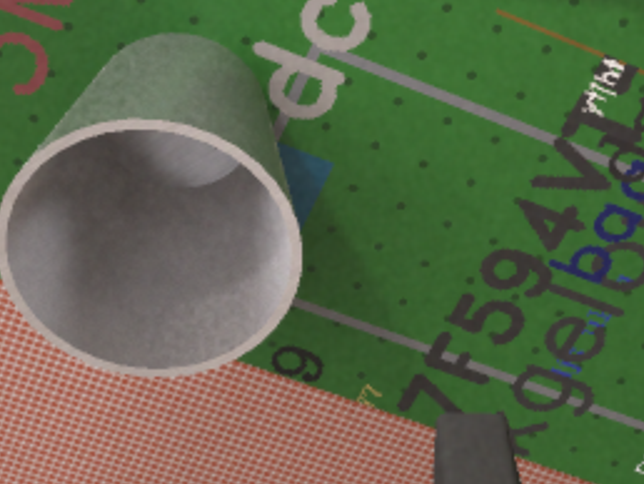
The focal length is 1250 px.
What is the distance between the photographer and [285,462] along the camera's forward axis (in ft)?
5.567

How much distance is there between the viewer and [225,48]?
39.2cm

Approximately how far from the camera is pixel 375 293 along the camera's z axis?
0.445 m

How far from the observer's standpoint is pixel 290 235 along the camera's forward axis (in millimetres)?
332

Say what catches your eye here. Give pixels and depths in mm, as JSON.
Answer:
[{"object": "cup", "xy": [156, 215], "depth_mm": 404}]

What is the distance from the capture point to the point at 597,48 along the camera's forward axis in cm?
39.5

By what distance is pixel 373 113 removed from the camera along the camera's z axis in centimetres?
40.7
